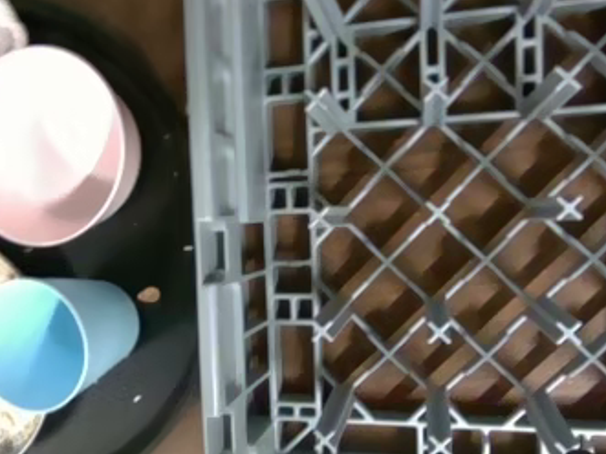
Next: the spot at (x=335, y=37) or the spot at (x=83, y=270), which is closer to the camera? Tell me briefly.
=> The closer one is the spot at (x=335, y=37).
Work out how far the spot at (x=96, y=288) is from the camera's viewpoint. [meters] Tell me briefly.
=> It's 0.363 meters away.
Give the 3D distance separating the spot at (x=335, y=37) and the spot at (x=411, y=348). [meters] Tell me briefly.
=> Estimated: 0.189 meters.
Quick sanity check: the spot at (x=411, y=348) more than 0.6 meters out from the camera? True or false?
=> False.
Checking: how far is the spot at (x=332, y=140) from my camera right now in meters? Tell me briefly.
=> Looks like 0.361 meters.
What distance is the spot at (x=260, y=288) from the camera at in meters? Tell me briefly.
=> It's about 0.372 meters away.
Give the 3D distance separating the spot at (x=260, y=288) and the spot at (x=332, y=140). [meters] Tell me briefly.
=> About 0.101 meters, straight-line.
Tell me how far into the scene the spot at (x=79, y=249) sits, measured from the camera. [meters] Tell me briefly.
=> Maybe 0.405 meters.
